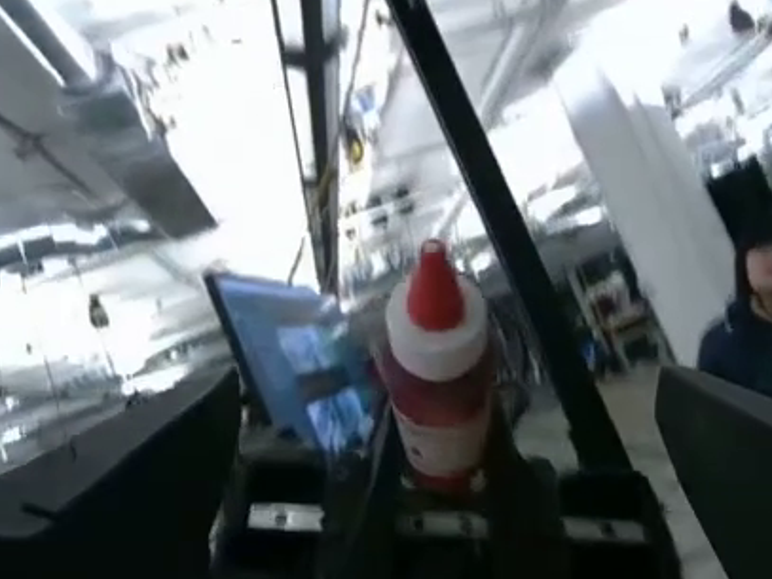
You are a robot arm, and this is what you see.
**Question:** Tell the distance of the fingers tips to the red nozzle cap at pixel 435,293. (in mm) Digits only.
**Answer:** 46

